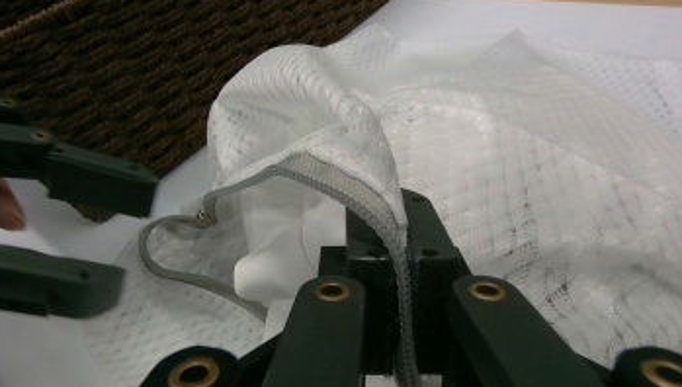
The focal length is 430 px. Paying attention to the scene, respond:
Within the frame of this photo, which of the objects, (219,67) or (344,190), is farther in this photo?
(219,67)

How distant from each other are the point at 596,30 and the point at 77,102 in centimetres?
36.7

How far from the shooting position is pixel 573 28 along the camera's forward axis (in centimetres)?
33.2

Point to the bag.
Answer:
[540,186]

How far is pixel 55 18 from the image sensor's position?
8.93 inches

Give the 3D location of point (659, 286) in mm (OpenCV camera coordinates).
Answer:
(119, 35, 155)

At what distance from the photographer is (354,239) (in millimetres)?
86

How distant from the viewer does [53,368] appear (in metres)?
0.210

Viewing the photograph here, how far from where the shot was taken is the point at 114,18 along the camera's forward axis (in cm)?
24.6

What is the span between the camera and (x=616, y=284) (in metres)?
0.154

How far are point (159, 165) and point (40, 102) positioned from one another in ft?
0.260

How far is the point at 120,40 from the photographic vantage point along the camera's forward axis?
0.253 meters

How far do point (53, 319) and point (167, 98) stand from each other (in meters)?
0.149

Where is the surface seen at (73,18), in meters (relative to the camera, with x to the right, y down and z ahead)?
(-0.146, -0.096, 0.232)

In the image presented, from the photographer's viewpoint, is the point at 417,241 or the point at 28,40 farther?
the point at 28,40

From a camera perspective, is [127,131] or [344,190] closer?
[344,190]

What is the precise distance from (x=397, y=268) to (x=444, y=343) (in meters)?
0.016

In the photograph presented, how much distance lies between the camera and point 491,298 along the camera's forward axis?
0.224 ft
